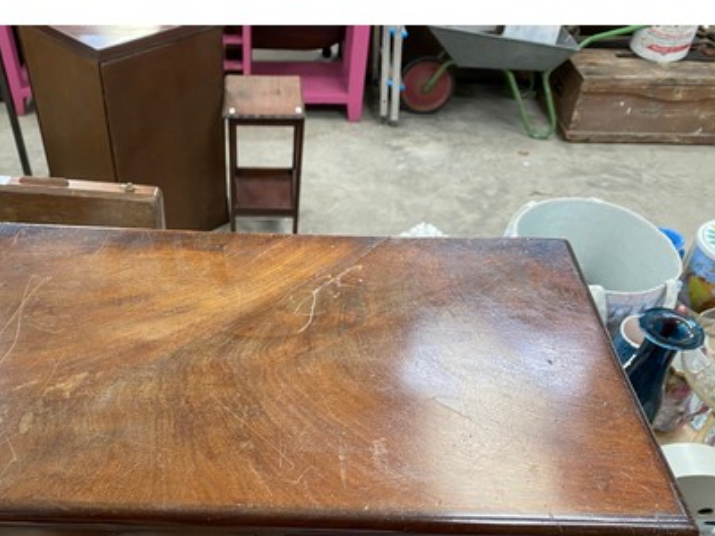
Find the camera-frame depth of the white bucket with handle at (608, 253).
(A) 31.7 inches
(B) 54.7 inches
(B)
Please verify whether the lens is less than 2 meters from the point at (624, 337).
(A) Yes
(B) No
(A)
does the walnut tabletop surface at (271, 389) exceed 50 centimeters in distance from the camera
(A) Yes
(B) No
(A)
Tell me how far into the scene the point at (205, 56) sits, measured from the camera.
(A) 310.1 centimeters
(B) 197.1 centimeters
(B)
